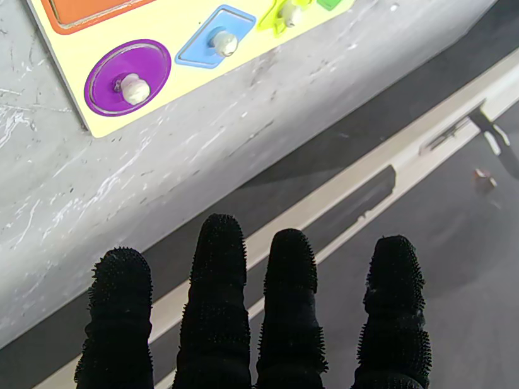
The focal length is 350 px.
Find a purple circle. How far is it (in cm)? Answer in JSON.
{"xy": [140, 57], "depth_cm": 17.2}
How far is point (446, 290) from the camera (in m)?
0.62
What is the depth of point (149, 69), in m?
0.18
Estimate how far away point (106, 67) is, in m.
0.16
